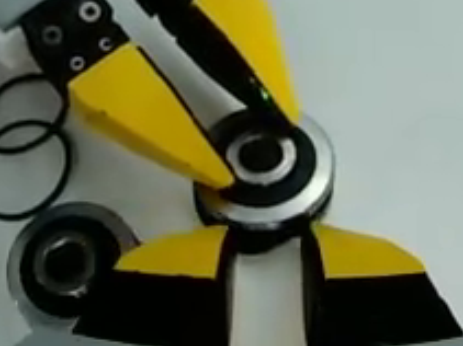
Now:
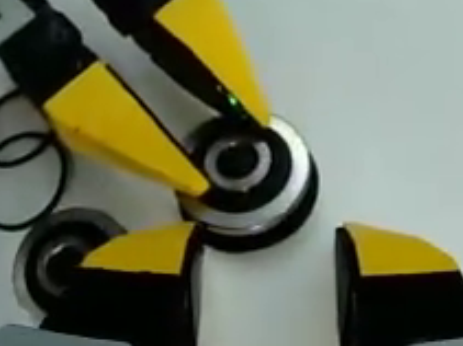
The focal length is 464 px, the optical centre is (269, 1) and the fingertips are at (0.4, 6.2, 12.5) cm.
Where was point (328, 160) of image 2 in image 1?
[349, 162]
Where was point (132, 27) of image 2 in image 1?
[162, 9]
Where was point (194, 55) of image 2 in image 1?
[230, 44]
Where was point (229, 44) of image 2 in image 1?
[266, 36]
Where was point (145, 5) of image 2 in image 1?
out of view
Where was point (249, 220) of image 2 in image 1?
[269, 216]
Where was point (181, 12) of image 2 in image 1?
out of view
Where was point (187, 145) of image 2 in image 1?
[213, 136]
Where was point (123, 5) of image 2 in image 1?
out of view
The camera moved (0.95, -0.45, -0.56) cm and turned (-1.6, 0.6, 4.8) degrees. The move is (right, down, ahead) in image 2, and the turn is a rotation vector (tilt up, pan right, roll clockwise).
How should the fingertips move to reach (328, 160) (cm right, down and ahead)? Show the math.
Same point in image 1: (349, 162)
Lens distortion: too large to triangulate
Depth ≈ 14.8 cm
Right of the camera ≈ 2.0 cm
Down from the camera ≈ 5.4 cm
From the fingertips = (right, down, depth) - fingertips = (2.0, 5.4, 14.8) - (0.4, 6.2, 12.5) = (1.6, -0.8, 2.3) cm
Would closing now pinch that exact spot? no
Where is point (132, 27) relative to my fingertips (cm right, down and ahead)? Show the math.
Same point in image 1: (162, 9)
Lens distortion: too large to triangulate
Depth ≈ 14.3 cm
Right of the camera = (x - centre x) × depth / focal length = (132 - 269) × 14.3 / 464 = -4.2 cm
Down from the camera = (y - centre y) × depth / focal length = (27 - 1) × 14.3 / 464 = 0.8 cm
From the fingertips = (right, down, depth) - fingertips = (-4.2, 0.8, 14.3) - (0.4, 6.2, 12.5) = (-4.6, -5.4, 1.8) cm
Would closing now pinch that exact spot? no
